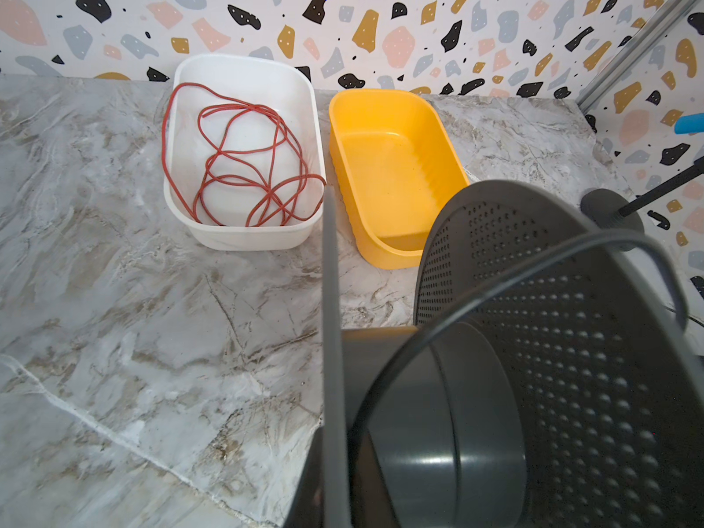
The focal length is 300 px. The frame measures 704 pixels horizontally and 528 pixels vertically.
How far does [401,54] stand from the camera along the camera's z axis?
0.511 metres

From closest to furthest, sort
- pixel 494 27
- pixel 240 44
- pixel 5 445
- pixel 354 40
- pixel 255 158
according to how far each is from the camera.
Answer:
1. pixel 5 445
2. pixel 255 158
3. pixel 240 44
4. pixel 354 40
5. pixel 494 27

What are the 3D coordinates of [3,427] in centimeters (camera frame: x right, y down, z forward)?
(-29.2, 12.7, 23.6)

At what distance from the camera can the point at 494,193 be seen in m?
0.117

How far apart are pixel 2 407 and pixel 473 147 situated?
0.660 m

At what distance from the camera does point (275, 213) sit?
14.05 inches

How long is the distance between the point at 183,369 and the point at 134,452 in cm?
7.2

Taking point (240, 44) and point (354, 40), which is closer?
point (240, 44)

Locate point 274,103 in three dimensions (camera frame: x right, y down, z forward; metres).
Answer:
(-0.111, -0.213, 0.433)

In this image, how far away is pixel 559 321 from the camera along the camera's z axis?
89 millimetres

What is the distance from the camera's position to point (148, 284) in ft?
1.016

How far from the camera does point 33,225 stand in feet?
1.004

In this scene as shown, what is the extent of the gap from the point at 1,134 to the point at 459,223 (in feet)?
1.655

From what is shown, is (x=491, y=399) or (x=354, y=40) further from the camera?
(x=354, y=40)

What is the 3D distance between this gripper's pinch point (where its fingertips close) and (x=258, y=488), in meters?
0.233

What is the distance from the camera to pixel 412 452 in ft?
0.317

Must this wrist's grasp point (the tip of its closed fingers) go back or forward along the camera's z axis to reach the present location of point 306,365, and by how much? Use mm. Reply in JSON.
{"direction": "forward", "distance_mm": 223}

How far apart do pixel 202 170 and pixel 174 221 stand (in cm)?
7.2

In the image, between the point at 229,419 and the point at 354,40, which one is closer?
the point at 229,419

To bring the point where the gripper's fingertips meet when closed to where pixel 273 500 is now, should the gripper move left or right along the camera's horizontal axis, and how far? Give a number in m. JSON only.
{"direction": "left", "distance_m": 0.069}

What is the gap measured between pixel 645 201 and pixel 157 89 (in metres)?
0.752

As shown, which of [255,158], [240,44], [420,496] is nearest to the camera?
[420,496]

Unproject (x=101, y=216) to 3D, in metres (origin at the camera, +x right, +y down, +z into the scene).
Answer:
(-0.278, -0.048, 0.327)

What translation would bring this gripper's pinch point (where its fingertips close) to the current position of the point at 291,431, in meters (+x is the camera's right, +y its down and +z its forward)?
(-0.057, 0.100, 0.194)

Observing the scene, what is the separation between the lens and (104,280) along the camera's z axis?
0.301 m

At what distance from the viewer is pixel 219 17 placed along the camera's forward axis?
0.400 metres

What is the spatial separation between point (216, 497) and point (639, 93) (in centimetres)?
95.0
